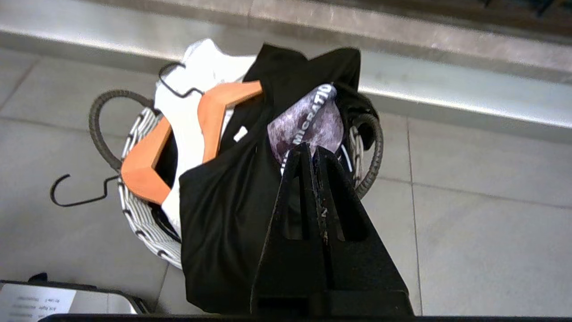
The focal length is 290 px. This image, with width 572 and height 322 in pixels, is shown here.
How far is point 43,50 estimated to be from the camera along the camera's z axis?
2.902 ft

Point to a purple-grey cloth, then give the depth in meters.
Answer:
(308, 127), 0.390 meters

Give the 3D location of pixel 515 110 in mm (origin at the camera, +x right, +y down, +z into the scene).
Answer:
(663, -149, 842)

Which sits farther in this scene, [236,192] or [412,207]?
[412,207]

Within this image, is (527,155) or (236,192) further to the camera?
(527,155)

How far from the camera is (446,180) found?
2.701 feet

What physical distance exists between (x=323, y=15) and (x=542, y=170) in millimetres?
795

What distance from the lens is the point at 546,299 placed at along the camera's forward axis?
70.1 cm

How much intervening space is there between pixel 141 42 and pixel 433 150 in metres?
0.906

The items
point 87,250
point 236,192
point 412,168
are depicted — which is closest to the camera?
point 236,192

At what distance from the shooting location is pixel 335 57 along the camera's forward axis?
48.2cm

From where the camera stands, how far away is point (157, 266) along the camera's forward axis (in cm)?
65.9

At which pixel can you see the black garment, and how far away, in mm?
(232,201), 364 mm

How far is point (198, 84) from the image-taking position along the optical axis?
1.548 ft

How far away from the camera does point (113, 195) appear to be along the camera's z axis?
2.376 feet

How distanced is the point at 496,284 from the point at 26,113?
4.344 ft

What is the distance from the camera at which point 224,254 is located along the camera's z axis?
1.146ft

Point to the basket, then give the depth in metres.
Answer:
(143, 214), 0.418 metres

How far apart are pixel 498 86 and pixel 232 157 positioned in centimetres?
77.9

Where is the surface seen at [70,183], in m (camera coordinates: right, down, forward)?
(-0.550, 0.056, 0.729)
